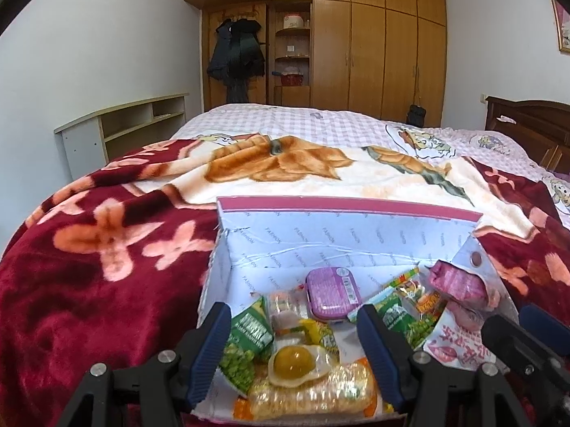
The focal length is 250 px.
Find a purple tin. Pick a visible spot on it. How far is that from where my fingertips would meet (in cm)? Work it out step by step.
Where the fingertips would meet: at (291, 307), depth ≈ 13.1 cm
Purple tin: at (333, 292), depth ≈ 22.1 cm
Ahead = object depth - fingertip depth = 22.1 - 13.1 = 9.0 cm
Right of the fingertips ≈ 3.8 cm
Down from the fingertips ≈ 1.1 cm
Total distance = √(ahead² + right² + down²) = √(9.0² + 3.8² + 1.1²) = 9.8 cm
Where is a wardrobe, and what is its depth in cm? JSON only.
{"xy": [363, 55], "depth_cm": 204.8}
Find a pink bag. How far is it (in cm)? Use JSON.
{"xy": [461, 286], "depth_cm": 18.1}
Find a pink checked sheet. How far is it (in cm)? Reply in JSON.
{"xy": [303, 120], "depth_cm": 84.6}
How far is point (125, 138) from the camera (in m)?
1.150
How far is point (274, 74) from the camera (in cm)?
256.0
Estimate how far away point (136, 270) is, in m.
0.249
